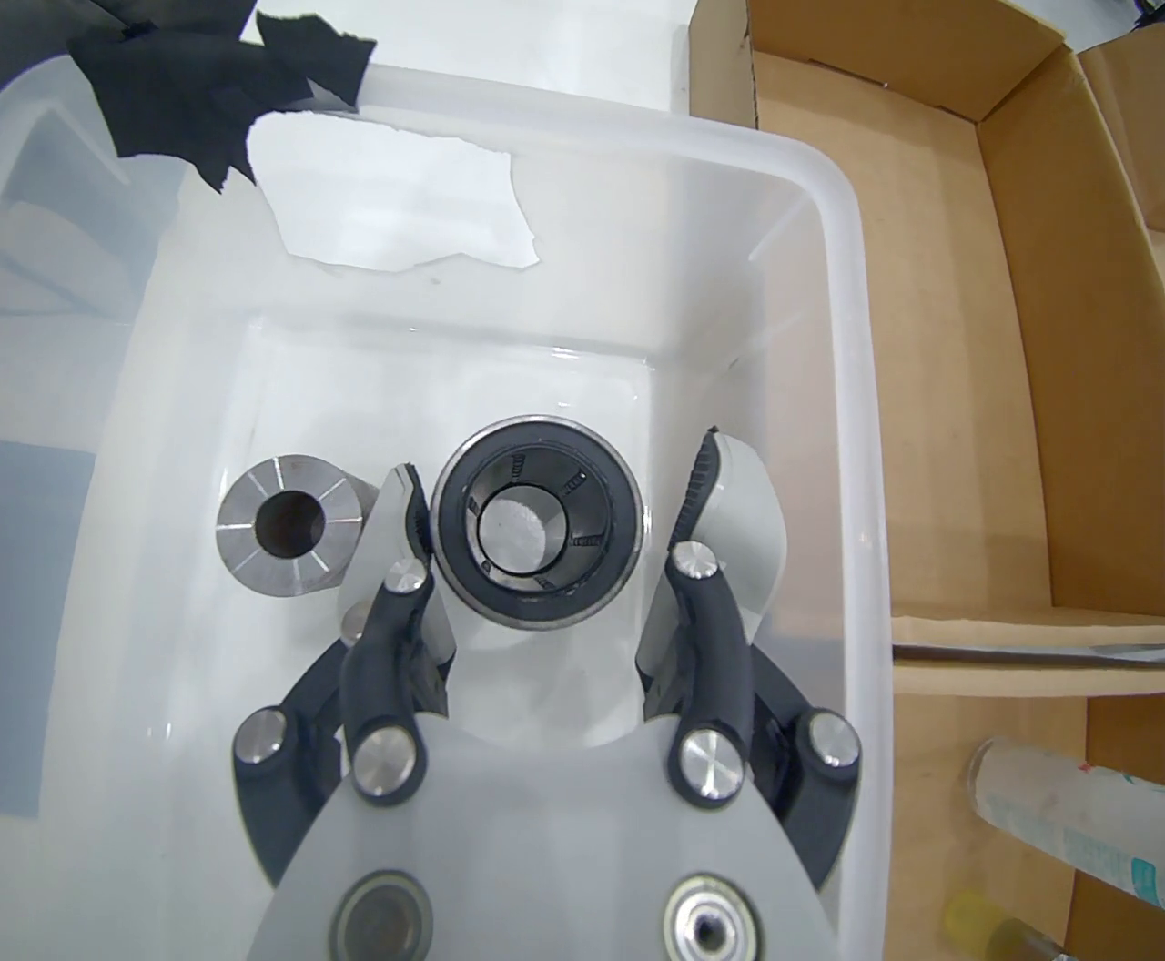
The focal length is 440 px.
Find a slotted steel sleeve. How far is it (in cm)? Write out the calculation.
Location: (284, 521)
Edge pixels: (261, 593), (315, 457)
Size in the image = sqrt((315 - 261)**2 + (593 - 457)**2) = 146 px
True size ~ 3.8 cm
Distance from the camera = focal length * true size / size in the image = 440 * 3.8 / 146 = 11.5 cm
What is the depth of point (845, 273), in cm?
9.8
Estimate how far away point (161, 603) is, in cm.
14.9
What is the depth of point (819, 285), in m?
0.101
